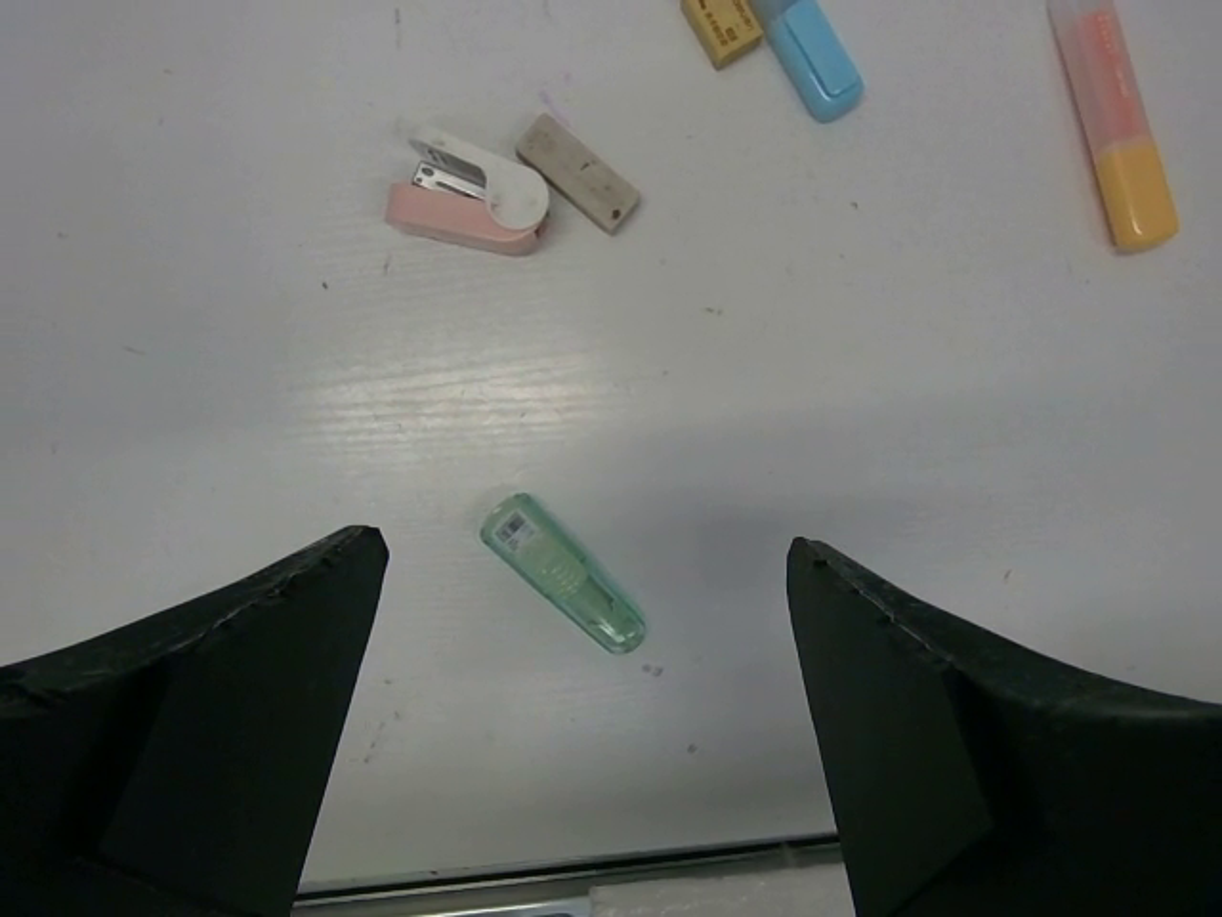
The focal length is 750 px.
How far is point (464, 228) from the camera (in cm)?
30.2
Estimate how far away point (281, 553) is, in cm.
32.7
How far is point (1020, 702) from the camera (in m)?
0.067
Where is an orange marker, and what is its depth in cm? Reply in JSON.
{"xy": [1114, 119], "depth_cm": 31.3}
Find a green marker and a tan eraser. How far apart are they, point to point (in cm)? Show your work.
Green marker: pixel (564, 574), depth ≈ 31.8 cm
Tan eraser: pixel (577, 172), depth ≈ 31.3 cm
Difference in the image plane ≈ 16.8 cm
Depth difference = 31.8 - 31.3 = 0.5 cm
Total distance = sqrt(difference in the image plane^2 + depth difference^2) = sqrt(16.8^2 + 0.5^2) = 16.8 cm
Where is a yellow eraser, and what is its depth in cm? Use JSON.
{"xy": [720, 27], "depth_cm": 31.1}
